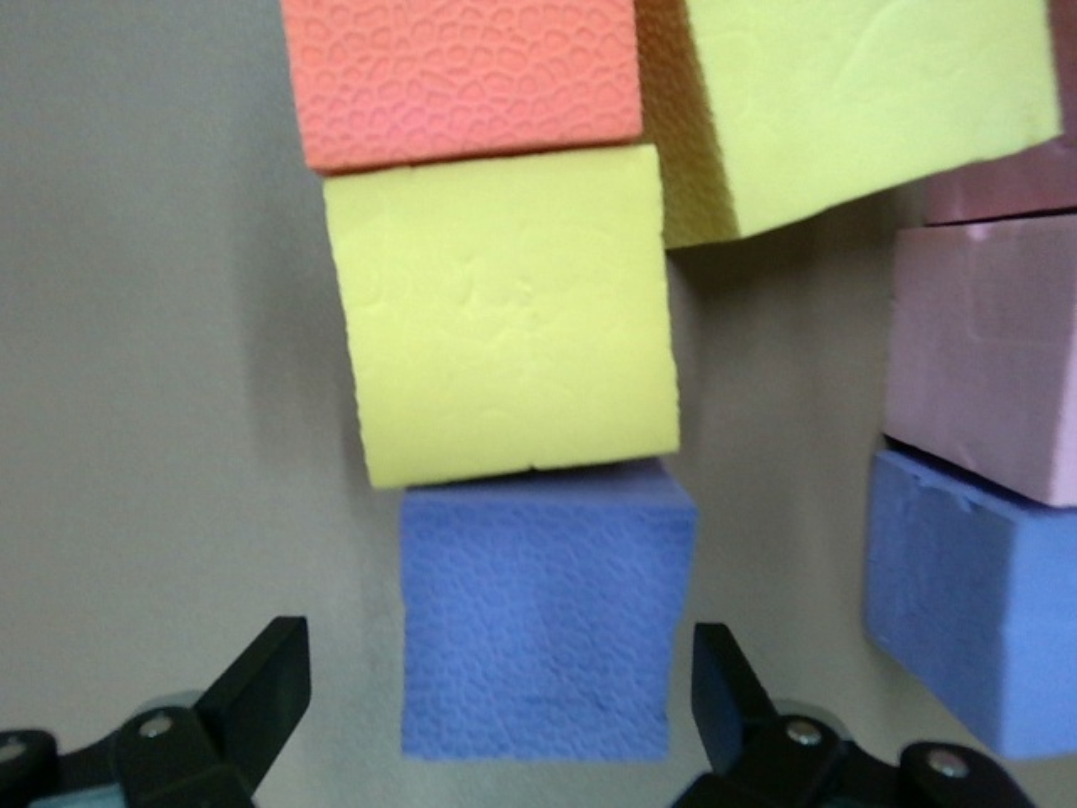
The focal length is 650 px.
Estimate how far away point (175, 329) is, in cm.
17.4
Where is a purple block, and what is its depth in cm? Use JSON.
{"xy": [547, 615], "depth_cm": 12.3}
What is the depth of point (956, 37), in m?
0.12
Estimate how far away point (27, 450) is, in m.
0.18
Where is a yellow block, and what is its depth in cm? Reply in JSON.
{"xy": [505, 312], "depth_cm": 12.1}
